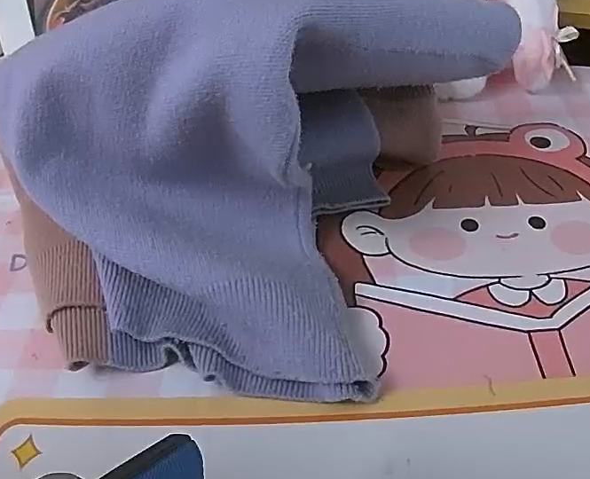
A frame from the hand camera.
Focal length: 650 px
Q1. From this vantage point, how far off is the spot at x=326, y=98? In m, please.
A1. about 0.335 m

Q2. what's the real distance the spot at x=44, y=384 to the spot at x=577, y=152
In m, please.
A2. about 0.334 m

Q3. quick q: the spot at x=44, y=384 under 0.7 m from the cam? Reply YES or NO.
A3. YES

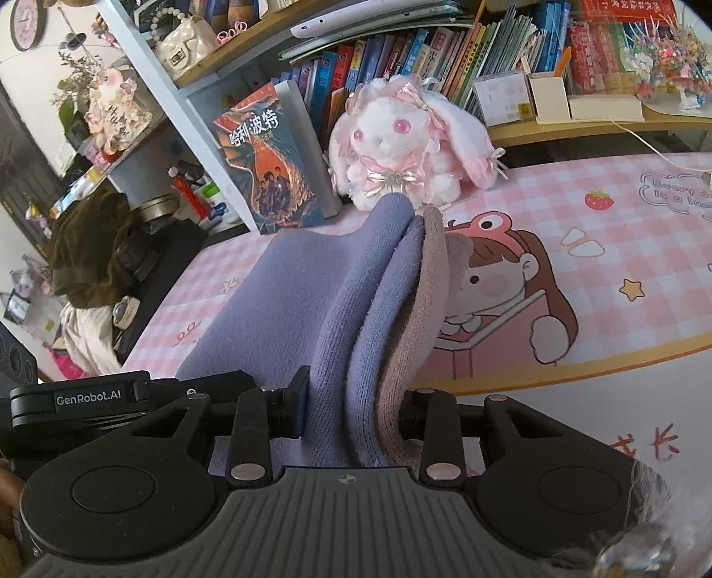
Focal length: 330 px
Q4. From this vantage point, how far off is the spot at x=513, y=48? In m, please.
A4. about 0.338 m

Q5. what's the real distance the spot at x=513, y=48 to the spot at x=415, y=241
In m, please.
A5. about 0.455 m

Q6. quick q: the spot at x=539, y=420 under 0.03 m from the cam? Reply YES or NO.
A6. NO

